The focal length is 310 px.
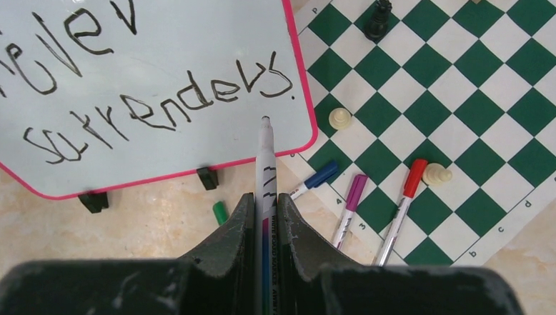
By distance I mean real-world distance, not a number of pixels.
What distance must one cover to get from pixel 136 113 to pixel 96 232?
0.20m

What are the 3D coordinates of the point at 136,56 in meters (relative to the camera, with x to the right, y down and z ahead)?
(-0.118, -0.084, 0.256)

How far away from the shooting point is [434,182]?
1.036 ft

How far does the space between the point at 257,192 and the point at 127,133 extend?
0.750ft

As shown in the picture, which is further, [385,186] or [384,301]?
[385,186]

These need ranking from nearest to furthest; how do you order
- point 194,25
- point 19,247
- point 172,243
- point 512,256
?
point 194,25 → point 512,256 → point 172,243 → point 19,247

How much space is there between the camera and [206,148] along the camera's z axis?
325 millimetres

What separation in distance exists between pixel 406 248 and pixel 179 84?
0.28 meters

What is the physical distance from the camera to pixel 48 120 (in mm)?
299

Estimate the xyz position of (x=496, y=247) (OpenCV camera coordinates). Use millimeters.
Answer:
(226, 93, 317)

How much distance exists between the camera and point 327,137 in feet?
1.15

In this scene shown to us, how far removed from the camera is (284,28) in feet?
0.79

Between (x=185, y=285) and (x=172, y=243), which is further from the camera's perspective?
(x=172, y=243)

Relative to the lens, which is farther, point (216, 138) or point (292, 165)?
point (292, 165)

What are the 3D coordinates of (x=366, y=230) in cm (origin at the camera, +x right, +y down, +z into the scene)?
(9.7, 8.0, 33.9)

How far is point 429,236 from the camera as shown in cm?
32.8

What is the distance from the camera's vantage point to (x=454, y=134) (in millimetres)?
327

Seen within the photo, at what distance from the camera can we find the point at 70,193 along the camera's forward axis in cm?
37.3

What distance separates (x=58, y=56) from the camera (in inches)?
10.01

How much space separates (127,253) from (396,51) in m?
0.40

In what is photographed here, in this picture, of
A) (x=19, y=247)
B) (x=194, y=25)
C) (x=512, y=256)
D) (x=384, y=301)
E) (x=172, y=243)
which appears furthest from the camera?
(x=19, y=247)

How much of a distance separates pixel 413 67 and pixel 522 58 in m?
0.11

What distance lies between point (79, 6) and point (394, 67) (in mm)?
299
